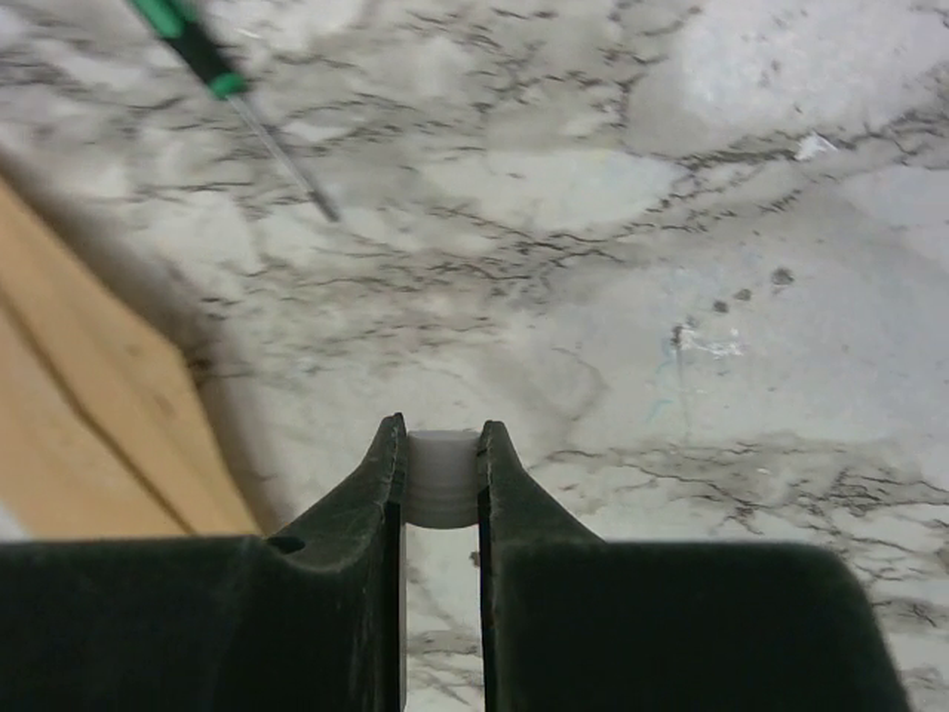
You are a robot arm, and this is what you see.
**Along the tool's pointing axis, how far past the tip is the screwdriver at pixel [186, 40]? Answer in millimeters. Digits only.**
102

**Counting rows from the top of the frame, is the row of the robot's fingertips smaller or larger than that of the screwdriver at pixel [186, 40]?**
larger

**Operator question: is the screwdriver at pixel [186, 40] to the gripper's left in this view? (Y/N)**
Y

